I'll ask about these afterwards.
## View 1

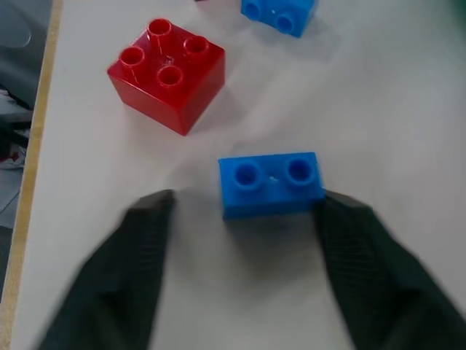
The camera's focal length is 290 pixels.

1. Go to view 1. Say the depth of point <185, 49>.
Point <185, 49> sits about 10.6 cm away.
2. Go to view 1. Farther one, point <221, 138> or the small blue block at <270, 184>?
That's point <221, 138>.
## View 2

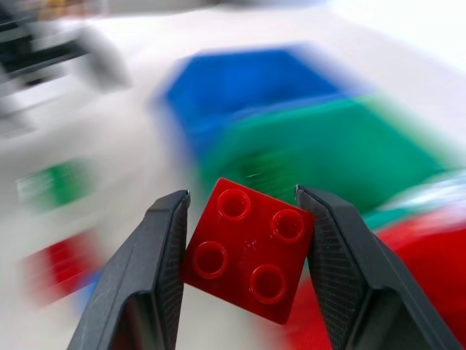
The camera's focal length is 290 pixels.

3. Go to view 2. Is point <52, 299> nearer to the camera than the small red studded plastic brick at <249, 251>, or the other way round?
It looks like the small red studded plastic brick at <249, 251> is nearer.
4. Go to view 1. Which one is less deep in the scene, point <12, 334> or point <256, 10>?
Point <12, 334> is nearer.
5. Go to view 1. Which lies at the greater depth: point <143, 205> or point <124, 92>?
I think point <124, 92>.
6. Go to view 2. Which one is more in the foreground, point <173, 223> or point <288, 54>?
Point <173, 223>, it seems.
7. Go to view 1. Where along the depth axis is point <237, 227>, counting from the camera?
That's 10.5 cm.
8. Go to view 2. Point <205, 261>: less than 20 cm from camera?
yep
